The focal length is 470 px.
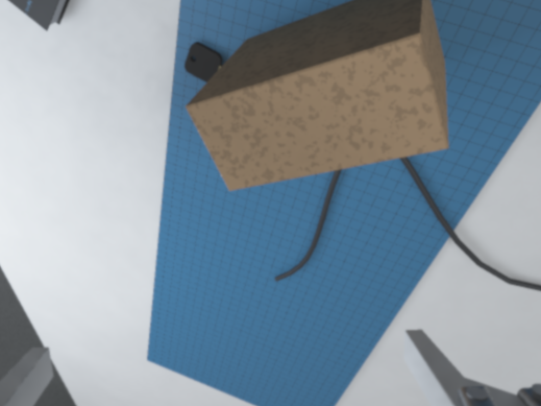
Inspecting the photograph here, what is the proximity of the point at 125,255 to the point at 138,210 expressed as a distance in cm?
6.6

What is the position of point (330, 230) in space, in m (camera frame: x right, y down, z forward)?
(0.045, 0.020, 0.352)

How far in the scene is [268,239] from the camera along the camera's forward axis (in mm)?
376

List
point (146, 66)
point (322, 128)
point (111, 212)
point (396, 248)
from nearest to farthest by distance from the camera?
point (322, 128)
point (146, 66)
point (396, 248)
point (111, 212)

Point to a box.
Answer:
[329,91]

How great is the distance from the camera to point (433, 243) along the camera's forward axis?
1.098 ft

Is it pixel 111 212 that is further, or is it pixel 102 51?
pixel 111 212

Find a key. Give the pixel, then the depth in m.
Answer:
(202,62), 0.292 m

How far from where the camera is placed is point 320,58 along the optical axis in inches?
7.32

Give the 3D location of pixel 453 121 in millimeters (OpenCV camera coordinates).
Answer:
(107, -47, 277)

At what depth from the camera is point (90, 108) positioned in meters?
0.346

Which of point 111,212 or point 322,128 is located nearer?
point 322,128

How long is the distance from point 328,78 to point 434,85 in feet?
0.129

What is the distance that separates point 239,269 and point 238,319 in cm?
7.0

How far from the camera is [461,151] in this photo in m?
0.287

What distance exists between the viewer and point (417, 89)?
176 millimetres

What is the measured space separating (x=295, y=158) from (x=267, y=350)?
12.16 inches

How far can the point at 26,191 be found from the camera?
0.428m

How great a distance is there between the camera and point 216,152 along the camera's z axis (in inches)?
8.64
